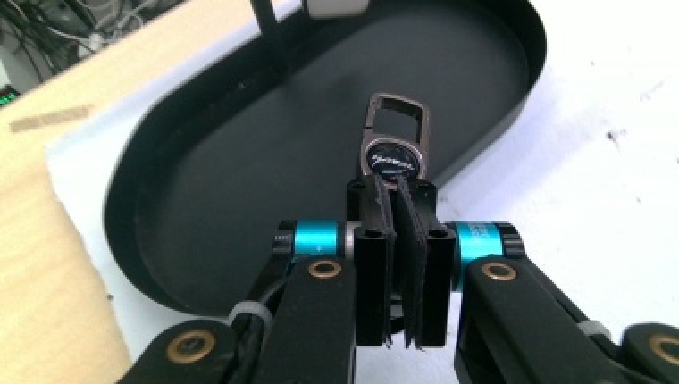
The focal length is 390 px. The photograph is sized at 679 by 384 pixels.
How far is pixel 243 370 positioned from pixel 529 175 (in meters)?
0.22

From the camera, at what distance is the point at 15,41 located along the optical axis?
124.8cm

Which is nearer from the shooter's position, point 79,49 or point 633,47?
point 633,47

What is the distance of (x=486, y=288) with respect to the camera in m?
0.07

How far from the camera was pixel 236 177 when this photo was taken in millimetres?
252

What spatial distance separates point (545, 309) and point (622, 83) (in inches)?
10.37

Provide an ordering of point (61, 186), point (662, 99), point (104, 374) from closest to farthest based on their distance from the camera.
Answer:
point (104, 374) < point (662, 99) < point (61, 186)

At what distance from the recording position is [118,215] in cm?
23.1

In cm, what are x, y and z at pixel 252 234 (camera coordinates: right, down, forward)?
(-5.2, 2.6, 23.5)

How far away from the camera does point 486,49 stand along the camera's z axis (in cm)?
27.1

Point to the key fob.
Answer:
(397, 154)

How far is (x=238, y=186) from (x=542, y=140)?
195 millimetres

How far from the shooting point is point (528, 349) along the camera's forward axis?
53 mm

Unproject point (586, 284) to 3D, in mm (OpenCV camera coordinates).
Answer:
(134, 50, 205)

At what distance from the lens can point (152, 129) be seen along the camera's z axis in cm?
24.9

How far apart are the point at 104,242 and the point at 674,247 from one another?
335mm

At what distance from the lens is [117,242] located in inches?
8.68

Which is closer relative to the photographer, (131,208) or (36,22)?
(131,208)

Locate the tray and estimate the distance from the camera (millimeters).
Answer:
(193, 209), 246 millimeters
